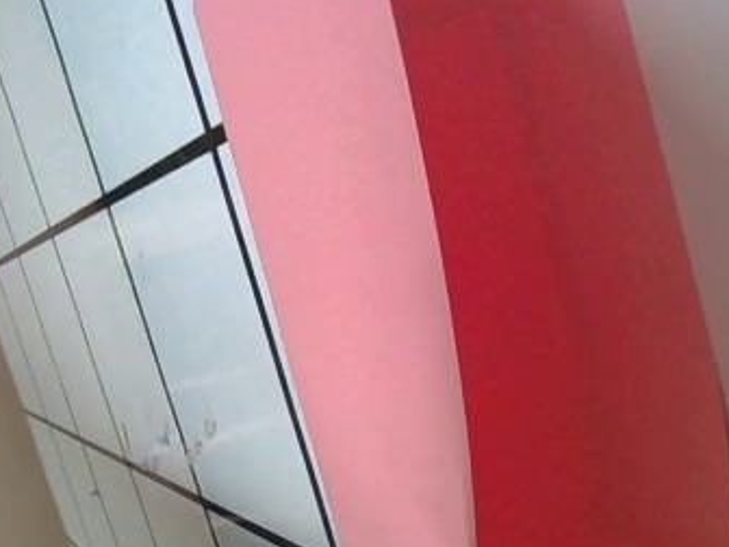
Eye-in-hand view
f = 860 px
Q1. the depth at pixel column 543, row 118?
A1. 0.096 m

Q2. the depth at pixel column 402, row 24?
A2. 0.114 m

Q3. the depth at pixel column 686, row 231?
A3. 0.084 m

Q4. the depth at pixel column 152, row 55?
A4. 0.202 m

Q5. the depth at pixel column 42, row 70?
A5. 0.294 m

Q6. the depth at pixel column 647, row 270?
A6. 0.089 m

